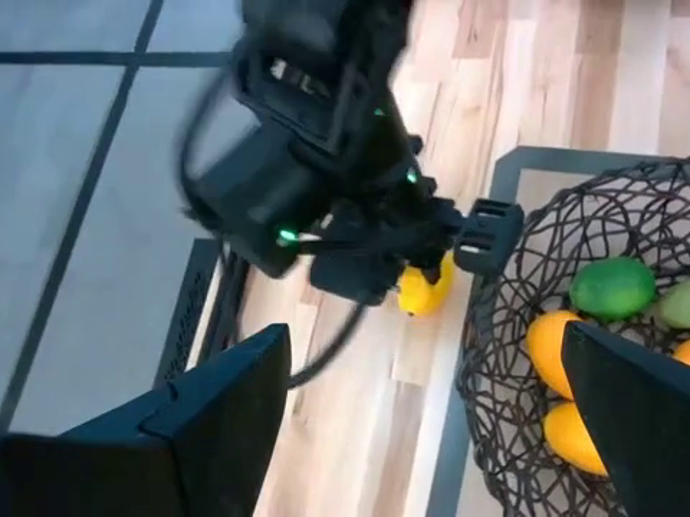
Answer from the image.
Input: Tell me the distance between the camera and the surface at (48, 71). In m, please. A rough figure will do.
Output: 2.28 metres.
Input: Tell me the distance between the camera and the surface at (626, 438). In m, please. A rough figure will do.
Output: 0.08 metres.
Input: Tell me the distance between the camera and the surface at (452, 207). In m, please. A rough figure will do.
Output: 0.34 metres.
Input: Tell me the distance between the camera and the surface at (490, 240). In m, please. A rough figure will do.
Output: 0.30 metres.
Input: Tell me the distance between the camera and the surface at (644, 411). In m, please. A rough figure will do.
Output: 0.07 metres.
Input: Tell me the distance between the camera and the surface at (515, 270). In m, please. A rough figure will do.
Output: 0.44 metres.
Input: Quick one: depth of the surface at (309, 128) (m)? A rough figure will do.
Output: 0.24 metres.
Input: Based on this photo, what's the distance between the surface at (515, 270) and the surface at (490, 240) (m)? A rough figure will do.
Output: 0.15 metres.
